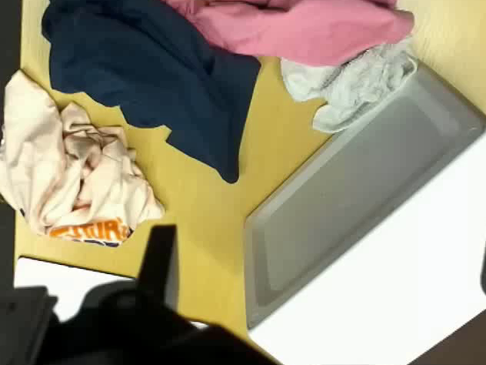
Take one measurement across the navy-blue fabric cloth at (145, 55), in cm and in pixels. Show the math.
Actual span ≈ 28.4 cm
Endpoints: (50, 4), (247, 110)
Span in the image = sqrt((247 - 50)^2 + (110 - 4)^2) = 224 px
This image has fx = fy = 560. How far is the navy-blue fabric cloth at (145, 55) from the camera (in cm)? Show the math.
Distance from the camera = focal length * actual span / span in the image = 560 * 28.4 / 224 = 71.0 cm
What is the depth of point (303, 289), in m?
0.61
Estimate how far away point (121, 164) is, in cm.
79.5
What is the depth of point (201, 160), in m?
0.79
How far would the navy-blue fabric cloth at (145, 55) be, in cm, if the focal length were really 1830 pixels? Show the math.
Distance from the camera = focal length * actual span / span in the image = 1830 * 28.4 / 224 = 232.0 cm
